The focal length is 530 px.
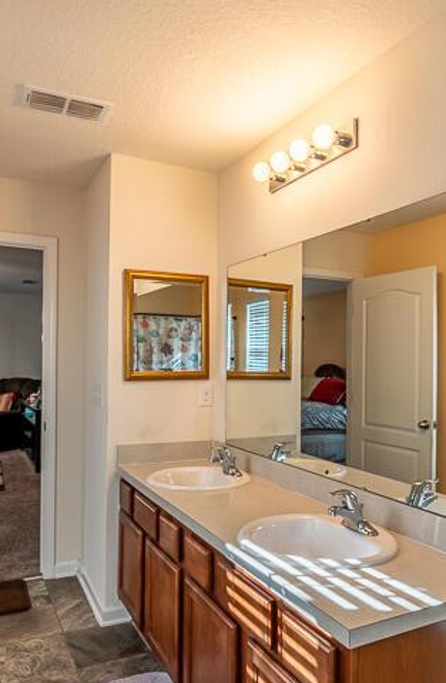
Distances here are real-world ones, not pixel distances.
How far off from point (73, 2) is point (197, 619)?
81.0 inches

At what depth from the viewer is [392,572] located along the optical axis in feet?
4.47

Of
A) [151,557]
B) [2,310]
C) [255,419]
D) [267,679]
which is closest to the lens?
[267,679]

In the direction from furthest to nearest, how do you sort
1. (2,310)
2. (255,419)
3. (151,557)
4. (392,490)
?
(2,310), (255,419), (151,557), (392,490)

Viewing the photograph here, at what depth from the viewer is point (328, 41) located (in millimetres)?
1880

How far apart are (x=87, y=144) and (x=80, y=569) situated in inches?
98.4

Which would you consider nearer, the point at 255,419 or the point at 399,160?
the point at 399,160

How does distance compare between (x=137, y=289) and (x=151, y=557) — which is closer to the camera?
(x=151, y=557)

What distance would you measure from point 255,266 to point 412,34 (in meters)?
1.18

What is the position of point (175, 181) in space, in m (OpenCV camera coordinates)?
(-0.26, -0.88, 3.01)

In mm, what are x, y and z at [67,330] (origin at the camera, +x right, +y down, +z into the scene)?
(-979, -58, 3377)

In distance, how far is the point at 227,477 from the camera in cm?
255

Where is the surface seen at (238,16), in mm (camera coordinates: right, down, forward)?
(51, -1029, 1766)

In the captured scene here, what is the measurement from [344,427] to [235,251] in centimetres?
123

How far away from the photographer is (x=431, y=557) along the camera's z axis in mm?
1492

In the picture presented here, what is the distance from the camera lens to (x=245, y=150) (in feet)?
9.16

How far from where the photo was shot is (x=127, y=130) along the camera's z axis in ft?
8.47

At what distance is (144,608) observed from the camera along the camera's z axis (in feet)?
7.62

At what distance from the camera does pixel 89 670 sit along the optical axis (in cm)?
229

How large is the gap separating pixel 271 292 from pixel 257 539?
1270 mm

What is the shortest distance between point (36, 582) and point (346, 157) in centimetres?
297

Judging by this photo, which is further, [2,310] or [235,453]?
[2,310]

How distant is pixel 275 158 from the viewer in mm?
2381
